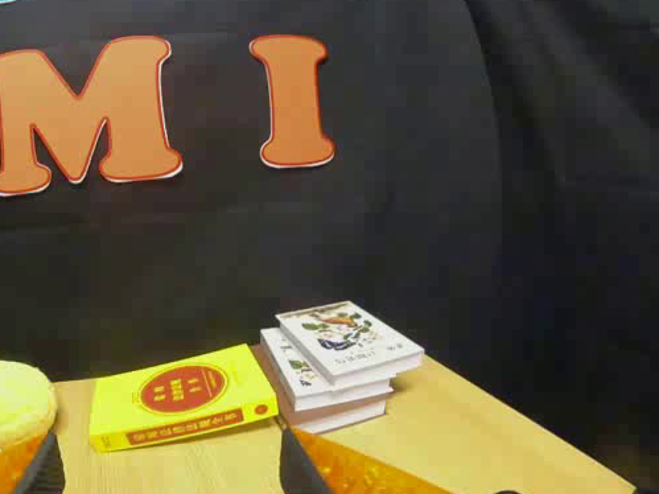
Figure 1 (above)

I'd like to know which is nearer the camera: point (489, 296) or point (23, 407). point (23, 407)
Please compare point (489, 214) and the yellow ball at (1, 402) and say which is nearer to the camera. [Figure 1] the yellow ball at (1, 402)
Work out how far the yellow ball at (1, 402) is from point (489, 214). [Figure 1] 109 cm
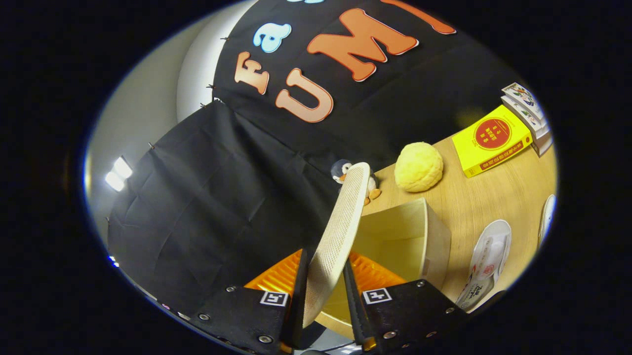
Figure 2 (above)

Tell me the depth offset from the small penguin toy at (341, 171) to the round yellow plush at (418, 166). -22 cm
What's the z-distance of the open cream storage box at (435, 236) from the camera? 20 cm
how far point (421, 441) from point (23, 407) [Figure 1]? 54 cm
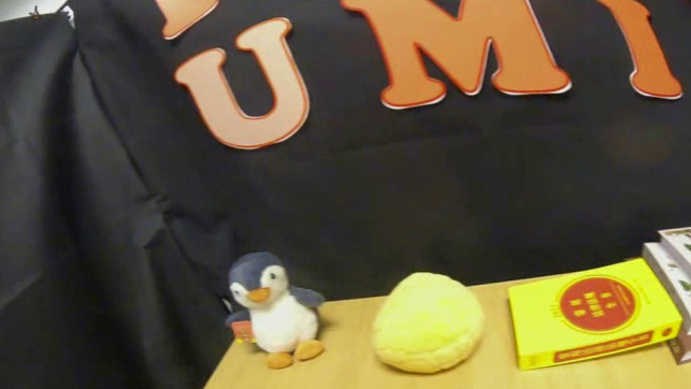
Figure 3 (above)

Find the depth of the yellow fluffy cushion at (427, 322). 42 cm
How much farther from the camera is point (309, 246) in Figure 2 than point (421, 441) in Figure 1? 50 cm
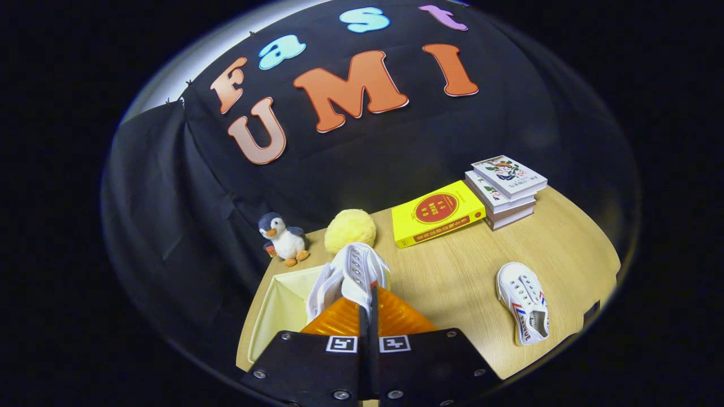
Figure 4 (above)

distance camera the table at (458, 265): 38 cm
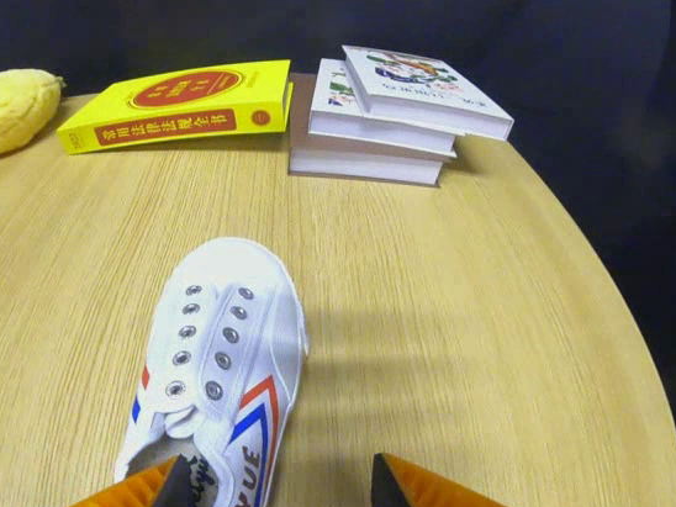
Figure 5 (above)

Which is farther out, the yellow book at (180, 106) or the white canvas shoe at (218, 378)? the yellow book
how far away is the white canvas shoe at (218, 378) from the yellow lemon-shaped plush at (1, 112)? 46 cm
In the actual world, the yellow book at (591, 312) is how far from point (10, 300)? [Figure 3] 116 cm
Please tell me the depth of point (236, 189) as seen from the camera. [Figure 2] 95 cm
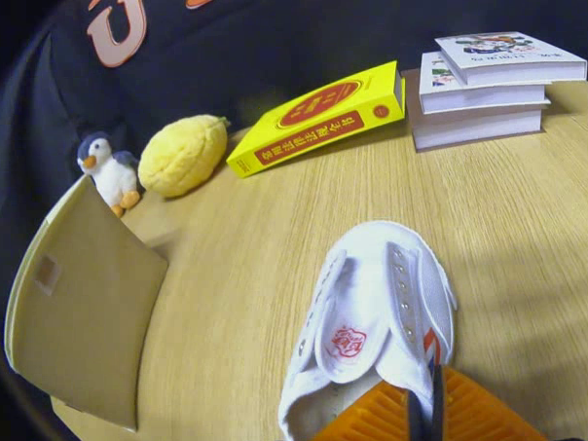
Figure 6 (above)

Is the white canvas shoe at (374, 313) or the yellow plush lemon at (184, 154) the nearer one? the white canvas shoe
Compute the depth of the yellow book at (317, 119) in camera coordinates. 38 cm
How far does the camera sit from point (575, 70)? 22 cm
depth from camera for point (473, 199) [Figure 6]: 25 cm
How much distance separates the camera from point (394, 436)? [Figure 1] 56 cm
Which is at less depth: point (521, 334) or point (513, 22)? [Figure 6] point (521, 334)
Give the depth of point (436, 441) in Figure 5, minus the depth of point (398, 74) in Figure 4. -28 cm
